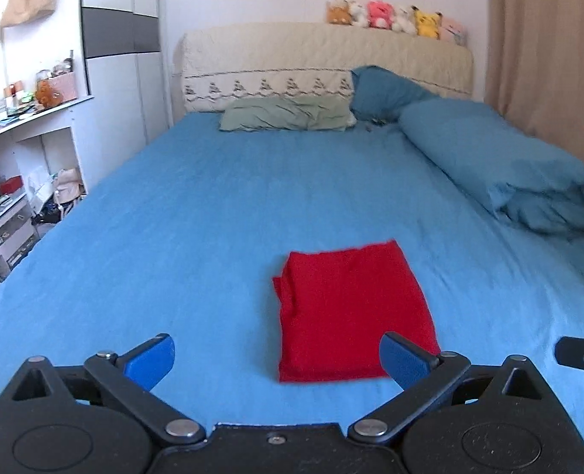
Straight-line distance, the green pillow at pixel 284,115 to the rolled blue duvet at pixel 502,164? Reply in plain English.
The direct distance between the green pillow at pixel 284,115 and the rolled blue duvet at pixel 502,164 works out to 1008 mm.
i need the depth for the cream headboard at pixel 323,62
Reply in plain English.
From where the picture was taken, the cream headboard at pixel 323,62 is about 1608 mm away.
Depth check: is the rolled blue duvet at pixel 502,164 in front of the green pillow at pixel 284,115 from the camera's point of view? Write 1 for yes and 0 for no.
1
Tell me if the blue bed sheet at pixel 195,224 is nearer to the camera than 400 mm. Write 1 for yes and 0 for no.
0
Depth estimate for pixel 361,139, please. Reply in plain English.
In this image, the depth of pixel 361,139 is roughly 1302 mm.
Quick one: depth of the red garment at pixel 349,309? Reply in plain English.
Judging by eye, the red garment at pixel 349,309 is 468 mm from the camera.
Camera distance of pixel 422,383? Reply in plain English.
The estimated depth of pixel 422,383 from the camera is 76 mm.
